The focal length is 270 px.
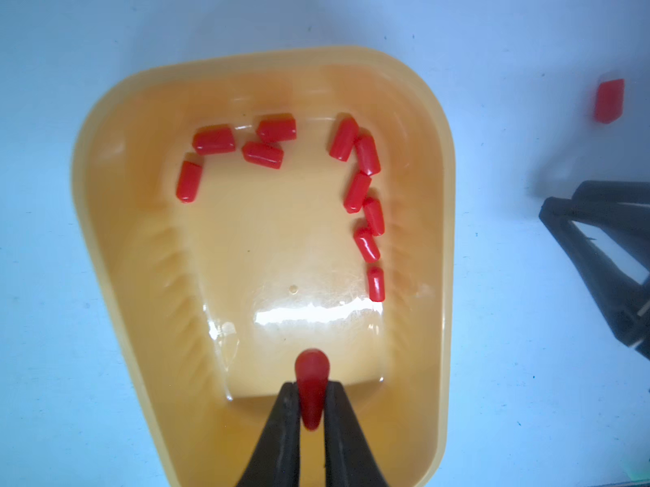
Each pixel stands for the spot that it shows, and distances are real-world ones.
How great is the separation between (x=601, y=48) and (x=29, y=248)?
38.5 centimetres

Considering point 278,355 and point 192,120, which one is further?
point 278,355

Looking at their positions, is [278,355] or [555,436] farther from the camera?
[555,436]

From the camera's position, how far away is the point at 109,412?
0.705 feet

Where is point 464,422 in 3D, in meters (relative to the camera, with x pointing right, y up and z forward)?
(0.124, -0.150, 0.251)

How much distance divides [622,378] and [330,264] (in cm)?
28.2

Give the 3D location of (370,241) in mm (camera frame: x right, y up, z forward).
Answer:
(30, 1, 185)

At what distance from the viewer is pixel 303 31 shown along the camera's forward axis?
6.14 inches

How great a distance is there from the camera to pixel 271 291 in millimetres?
197

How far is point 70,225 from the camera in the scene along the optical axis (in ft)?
0.57

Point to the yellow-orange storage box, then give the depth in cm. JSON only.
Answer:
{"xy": [126, 261], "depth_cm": 13.1}

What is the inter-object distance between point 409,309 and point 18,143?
262 millimetres

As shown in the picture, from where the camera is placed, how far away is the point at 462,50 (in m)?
0.17

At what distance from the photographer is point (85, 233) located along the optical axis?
0.370ft

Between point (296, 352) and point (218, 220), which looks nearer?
point (218, 220)

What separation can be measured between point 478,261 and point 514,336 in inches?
2.94

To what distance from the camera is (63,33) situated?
14.5 cm

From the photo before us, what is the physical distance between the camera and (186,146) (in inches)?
6.45
